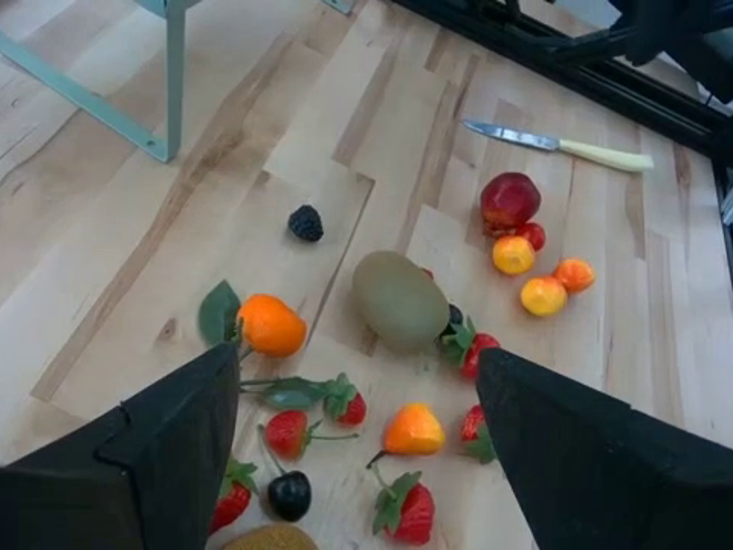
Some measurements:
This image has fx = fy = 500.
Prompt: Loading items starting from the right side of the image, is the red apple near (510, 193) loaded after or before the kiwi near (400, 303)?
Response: Before.

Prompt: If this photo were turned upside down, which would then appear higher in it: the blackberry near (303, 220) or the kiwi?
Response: The kiwi.

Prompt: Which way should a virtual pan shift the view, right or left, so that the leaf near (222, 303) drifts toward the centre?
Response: Left.

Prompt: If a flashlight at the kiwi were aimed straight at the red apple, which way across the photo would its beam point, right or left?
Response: Right.

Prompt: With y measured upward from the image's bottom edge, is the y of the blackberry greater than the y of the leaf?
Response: Yes.

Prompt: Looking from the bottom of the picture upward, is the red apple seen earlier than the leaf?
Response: No.

